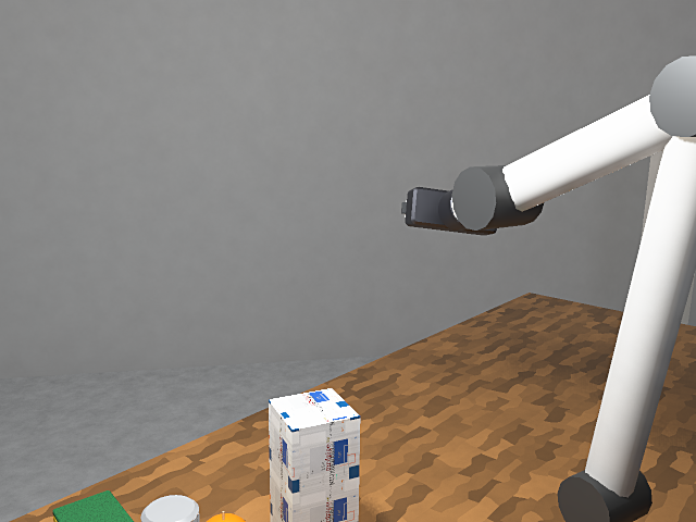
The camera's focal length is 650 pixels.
Of the spot at pixel (327, 158) and the spot at pixel (650, 334), the more remote from the camera is the spot at pixel (327, 158).
The distance from the camera to the spot at pixel (264, 493) comes out to 0.88 metres.
Relative to the camera, the spot at pixel (132, 459) sits at a depth of 2.14 metres.
Seen from the camera, the spot at pixel (327, 91) lies at a depth of 2.75 metres.
With the spot at pixel (275, 472) set to zero depth, the spot at pixel (266, 330) sits at 2.22 metres.
